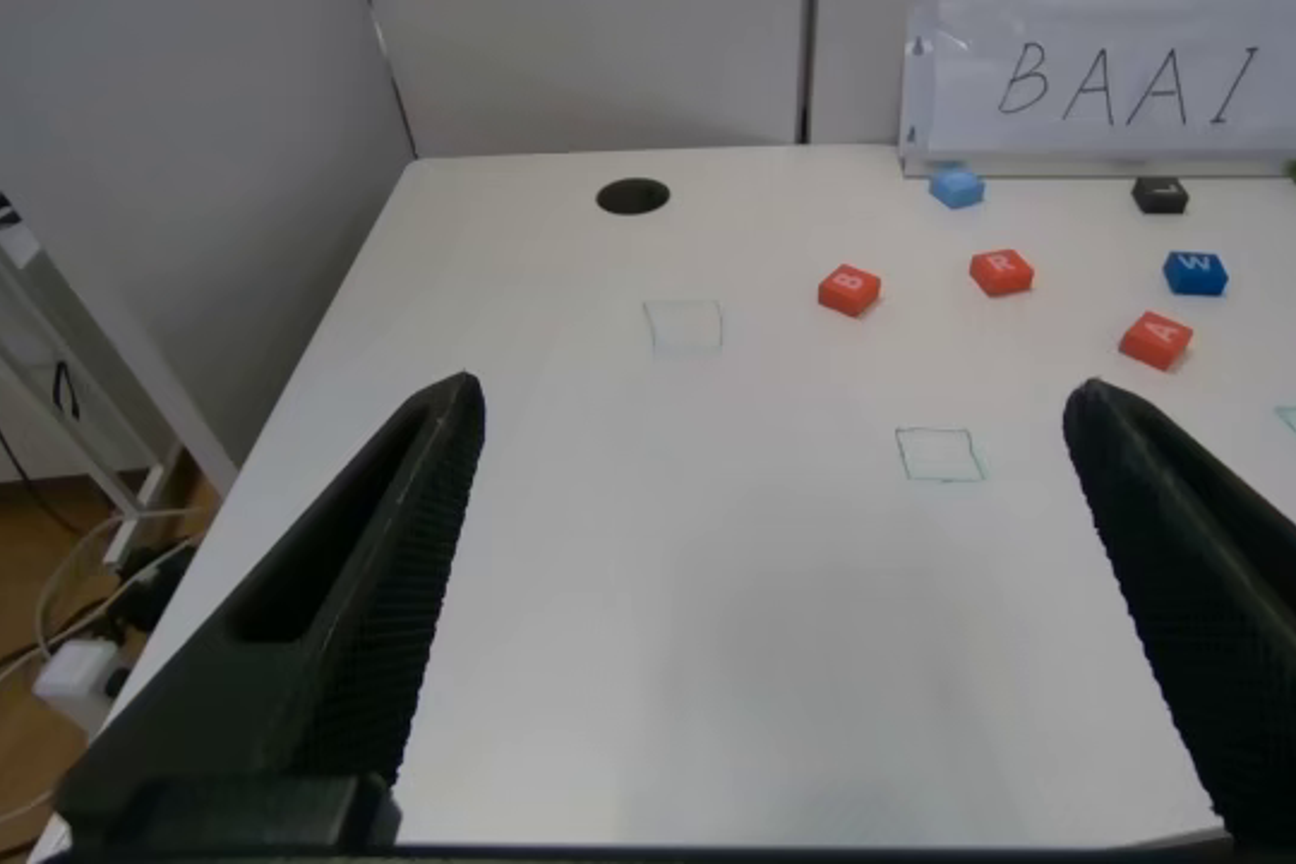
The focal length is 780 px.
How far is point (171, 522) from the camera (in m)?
1.30
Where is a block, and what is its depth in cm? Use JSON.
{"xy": [1002, 272], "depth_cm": 50.7}
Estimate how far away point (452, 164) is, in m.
0.67
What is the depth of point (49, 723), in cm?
108.8
